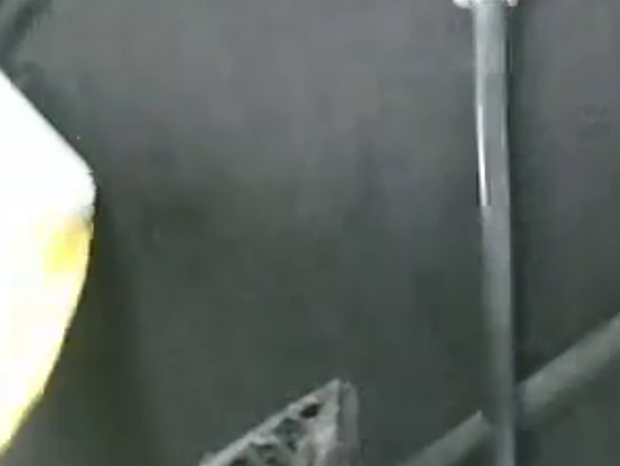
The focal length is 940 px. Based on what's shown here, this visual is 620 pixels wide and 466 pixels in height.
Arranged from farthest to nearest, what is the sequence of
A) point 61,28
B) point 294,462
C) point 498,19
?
1. point 61,28
2. point 498,19
3. point 294,462

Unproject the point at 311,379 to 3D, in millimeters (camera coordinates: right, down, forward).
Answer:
(0, 23, 150)

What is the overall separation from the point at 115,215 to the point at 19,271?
18 mm

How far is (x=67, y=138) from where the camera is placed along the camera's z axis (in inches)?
6.28

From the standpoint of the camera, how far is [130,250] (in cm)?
15.8

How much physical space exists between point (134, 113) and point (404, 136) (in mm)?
44

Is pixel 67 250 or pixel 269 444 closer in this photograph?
pixel 269 444

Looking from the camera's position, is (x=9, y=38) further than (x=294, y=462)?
Yes

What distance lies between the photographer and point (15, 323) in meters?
0.145

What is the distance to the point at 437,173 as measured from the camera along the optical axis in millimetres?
142

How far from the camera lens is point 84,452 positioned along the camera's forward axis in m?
0.163

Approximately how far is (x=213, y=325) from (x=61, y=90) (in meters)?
0.044

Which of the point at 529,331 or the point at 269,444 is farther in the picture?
the point at 529,331

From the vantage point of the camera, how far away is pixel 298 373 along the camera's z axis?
0.151 m

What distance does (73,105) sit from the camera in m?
0.159

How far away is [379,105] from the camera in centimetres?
14.4

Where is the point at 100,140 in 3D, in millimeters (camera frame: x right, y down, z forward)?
(-33, -15, 158)

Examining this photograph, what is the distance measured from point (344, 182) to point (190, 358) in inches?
1.53

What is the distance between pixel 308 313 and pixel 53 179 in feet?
0.145

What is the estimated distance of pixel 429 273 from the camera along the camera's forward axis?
0.143 metres

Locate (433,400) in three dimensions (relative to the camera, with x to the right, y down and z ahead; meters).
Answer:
(0.019, 0.026, 0.145)

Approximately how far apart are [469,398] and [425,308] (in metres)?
0.015

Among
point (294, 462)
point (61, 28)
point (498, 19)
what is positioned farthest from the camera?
point (61, 28)
